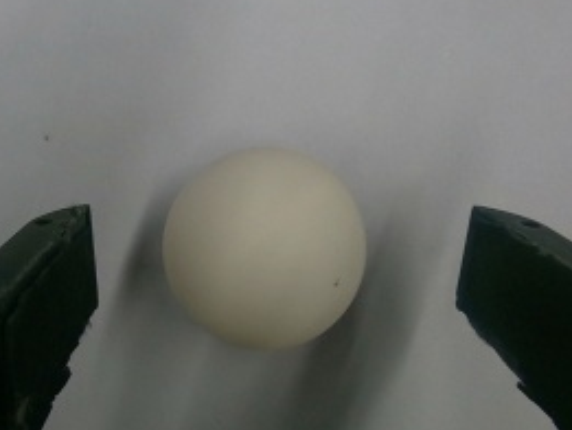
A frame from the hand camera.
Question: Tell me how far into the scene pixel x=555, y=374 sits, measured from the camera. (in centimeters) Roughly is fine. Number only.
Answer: 8

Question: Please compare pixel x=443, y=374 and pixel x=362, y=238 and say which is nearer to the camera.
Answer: pixel x=362, y=238

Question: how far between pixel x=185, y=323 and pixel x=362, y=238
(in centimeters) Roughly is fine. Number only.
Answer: 5

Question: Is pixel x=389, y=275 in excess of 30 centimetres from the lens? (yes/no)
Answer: no

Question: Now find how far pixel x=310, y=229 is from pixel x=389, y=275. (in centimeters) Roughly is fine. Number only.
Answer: 5

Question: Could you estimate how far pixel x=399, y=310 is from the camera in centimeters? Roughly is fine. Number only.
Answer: 12

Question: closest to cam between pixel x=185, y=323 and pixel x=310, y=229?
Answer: pixel x=310, y=229

